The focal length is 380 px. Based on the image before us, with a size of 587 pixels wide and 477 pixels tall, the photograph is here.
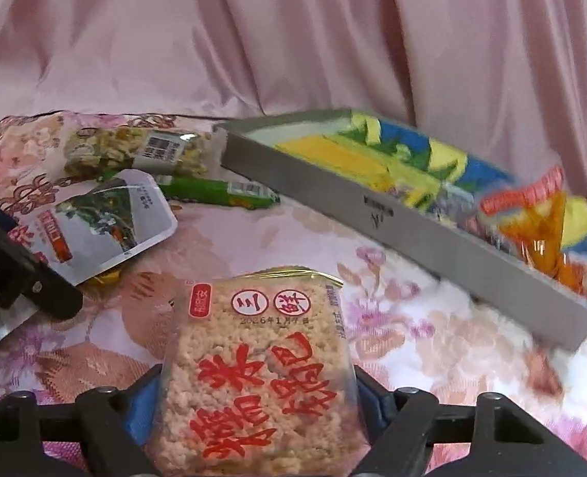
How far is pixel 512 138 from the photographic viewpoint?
16.76 inches

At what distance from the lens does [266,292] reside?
5.98 inches

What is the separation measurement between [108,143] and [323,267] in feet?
0.654

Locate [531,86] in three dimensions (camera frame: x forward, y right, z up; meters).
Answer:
(0.392, 0.302, 0.198)

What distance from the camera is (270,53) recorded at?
18.97 inches

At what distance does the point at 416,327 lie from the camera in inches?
8.00

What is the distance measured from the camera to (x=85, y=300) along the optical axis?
179mm

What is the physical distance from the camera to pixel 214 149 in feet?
0.999

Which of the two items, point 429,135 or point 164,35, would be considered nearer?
point 429,135

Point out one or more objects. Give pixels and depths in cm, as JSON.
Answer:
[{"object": "pouch", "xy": [98, 229], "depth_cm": 19.0}]

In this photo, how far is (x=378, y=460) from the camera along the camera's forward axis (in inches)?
2.39

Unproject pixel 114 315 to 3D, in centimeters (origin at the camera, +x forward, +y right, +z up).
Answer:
(17.6, -8.9, -3.7)

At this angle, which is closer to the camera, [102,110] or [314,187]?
[314,187]

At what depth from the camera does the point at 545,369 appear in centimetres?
19.1

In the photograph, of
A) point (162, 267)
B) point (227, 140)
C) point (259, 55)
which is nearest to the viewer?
point (162, 267)

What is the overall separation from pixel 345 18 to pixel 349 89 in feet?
0.338

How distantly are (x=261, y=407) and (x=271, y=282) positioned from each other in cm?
5.9

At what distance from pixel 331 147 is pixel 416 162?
4.10 inches
